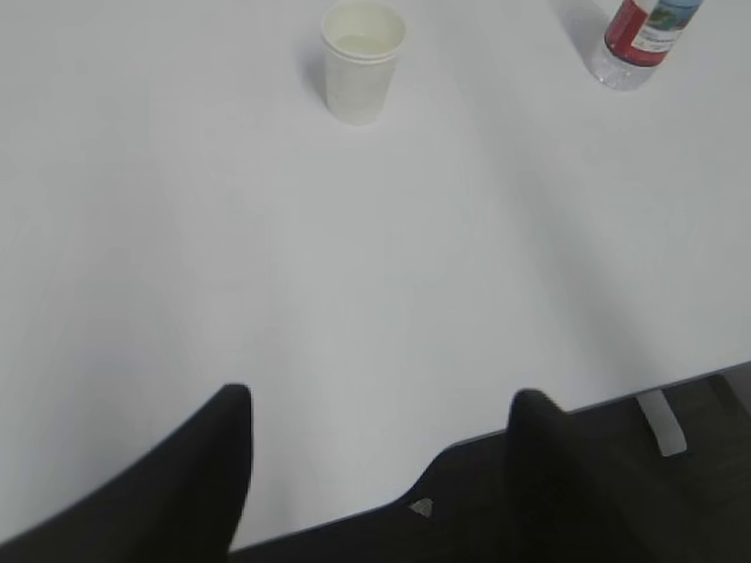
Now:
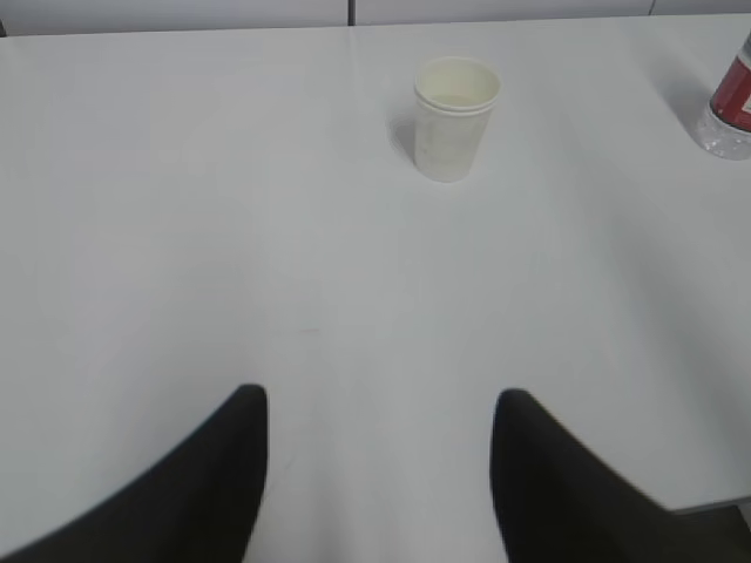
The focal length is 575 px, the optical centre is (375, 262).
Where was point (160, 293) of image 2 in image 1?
[80, 258]
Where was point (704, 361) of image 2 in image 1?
[586, 287]
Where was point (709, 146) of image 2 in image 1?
[602, 77]
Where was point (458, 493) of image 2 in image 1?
[378, 421]
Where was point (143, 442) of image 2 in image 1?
[84, 405]
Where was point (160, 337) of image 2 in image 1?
[86, 302]
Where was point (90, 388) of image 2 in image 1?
[23, 358]
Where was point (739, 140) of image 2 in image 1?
[629, 72]
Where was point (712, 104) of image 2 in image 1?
[606, 38]
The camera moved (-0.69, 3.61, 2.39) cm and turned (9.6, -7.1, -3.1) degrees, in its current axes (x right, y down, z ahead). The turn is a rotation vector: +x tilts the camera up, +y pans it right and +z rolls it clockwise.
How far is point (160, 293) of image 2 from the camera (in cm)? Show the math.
In image 1: (80, 258)
Lens distortion: small
Corrected for the turn = (80, 258) rotated by (-9.6, 7.1, 3.1) degrees = (161, 339)
Disparity in y = 339 − 293 = 46 px
Pixels from centre = 339 − 262 = 77 px
Depth = (focal length × move down − pixels from centre × move ahead) ÷ disparity = (575 × 3.61 − 77 × 2.39) ÷ 46 = (2075.75 − 184.03) ÷ 46 = 1891.72 ÷ 46 = 41.1 cm
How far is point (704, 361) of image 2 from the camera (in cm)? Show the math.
In image 1: (586, 287)
Lens distortion: small
Corrected for the turn = (586, 287) rotated by (-9.6, 7.1, 3.1) degrees = (673, 404)
Disparity in y = 404 − 361 = 43 px
Pixels from centre = 404 − 262 = 142 px
Depth = (focal length × move down − pixels from centre × move ahead) ÷ disparity = (575 × 3.61 − 142 × 2.39) ÷ 43 = (2075.75 − 339.38) ÷ 43 = 1736.37 ÷ 43 = 40.4 cm
